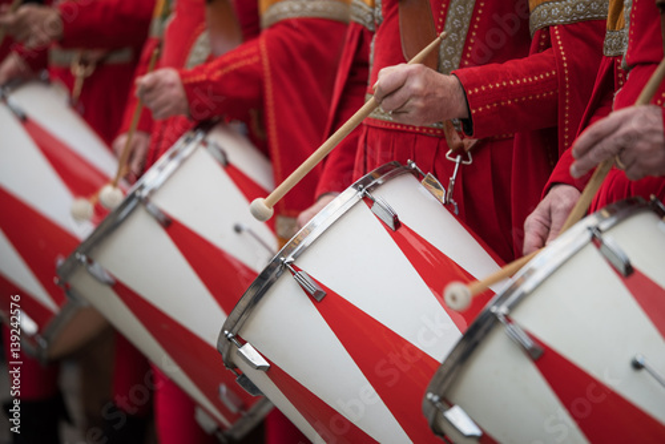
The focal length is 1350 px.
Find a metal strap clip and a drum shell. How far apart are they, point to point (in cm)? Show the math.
Metal strap clip: pixel (455, 177), depth: about 184.5 cm
Drum shell: pixel (184, 263), depth: about 207.5 cm
Difference in the image plane: about 41.5 cm
Depth difference = 207.5 - 184.5 = 23.0 cm
Total distance = sqrt(difference in the image plane^2 + depth difference^2) = sqrt(41.5^2 + 23.0^2) = 47.4 cm
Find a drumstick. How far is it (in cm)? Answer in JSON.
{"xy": [325, 148], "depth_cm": 170.1}
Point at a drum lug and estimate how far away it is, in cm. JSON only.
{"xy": [518, 334], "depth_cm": 147.8}
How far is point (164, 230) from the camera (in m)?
2.084
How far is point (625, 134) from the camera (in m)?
1.476
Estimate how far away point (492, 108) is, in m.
1.747
